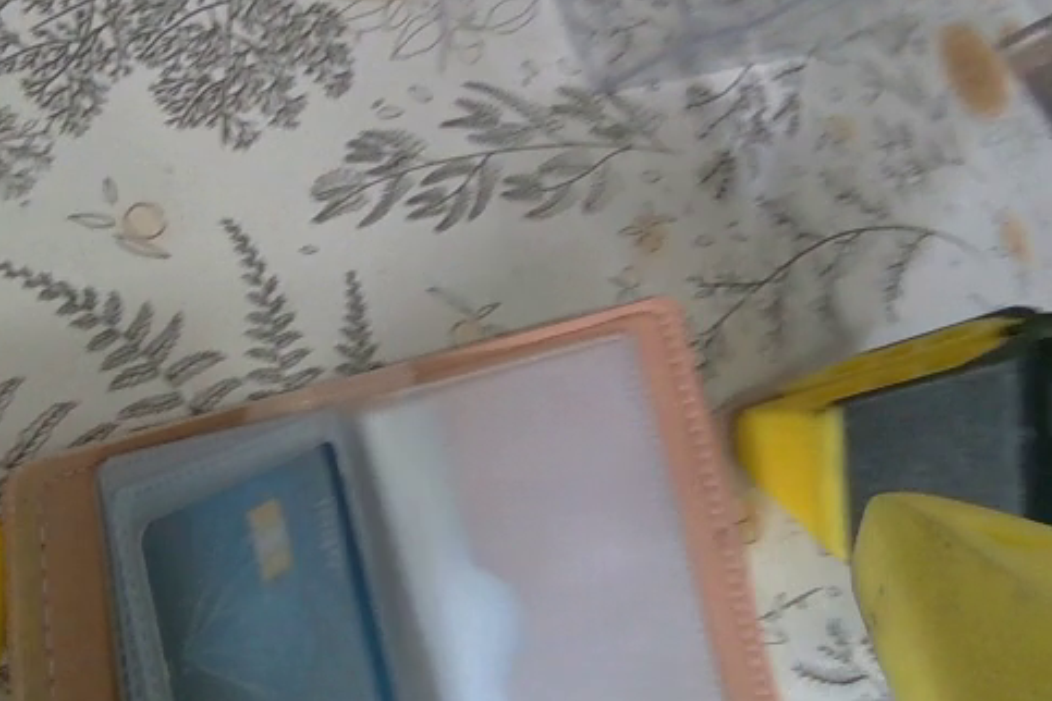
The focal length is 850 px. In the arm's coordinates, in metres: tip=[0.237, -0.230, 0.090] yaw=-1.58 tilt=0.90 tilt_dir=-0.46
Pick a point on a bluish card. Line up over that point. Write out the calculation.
Bluish card: pixel (255, 571)
Where the gripper would land: (233, 539)
Offset right in the picture ≈ -0.009 m, ignoring height (the point only appears right of the landing spot because of the viewpoint)
Offset up in the picture ≈ -0.003 m
Picture right, in the arm's axes = (cos(yaw), sin(yaw)) = (cos(-1.58), sin(-1.58)) = (-0.009, -1.000)
Picture up, in the arm's axes = (-sin(yaw), cos(yaw)) = (1.000, -0.009)
Move = offset right × picture right + offset up × picture up = -0.009 × (-0.009, -1.000) + (-0.003) × (1.000, -0.009) = (-0.003, 0.009) m
Target = tip + move = (0.237, -0.230) + (-0.003, 0.009) = (0.234, -0.221) m
Distance to move = √((-0.003)² + 0.009²) = 0.009 m
Already lined up (within 0.02 m)? 0.009 < 0.02, so yes
